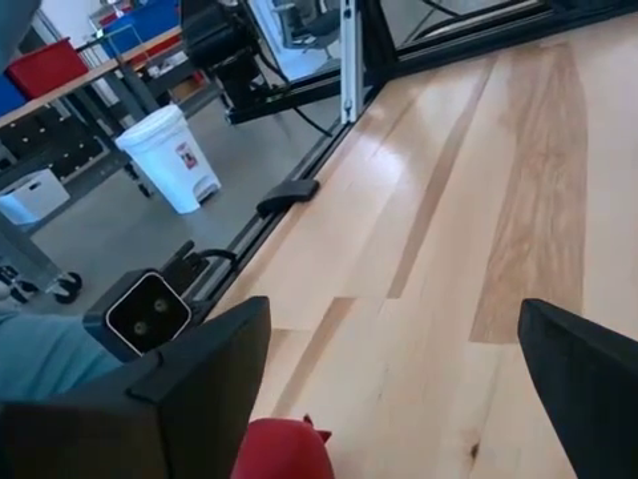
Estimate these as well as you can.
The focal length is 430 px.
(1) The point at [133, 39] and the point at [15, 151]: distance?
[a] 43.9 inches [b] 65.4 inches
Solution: [a]
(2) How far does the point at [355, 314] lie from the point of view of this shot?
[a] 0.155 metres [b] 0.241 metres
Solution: [b]
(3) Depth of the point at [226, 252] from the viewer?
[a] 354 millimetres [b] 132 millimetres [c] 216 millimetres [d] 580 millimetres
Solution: [a]
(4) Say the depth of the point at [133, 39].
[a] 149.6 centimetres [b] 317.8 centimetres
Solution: [b]
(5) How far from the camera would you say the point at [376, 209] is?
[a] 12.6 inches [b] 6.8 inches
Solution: [a]
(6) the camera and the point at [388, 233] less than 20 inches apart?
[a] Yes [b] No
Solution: [a]
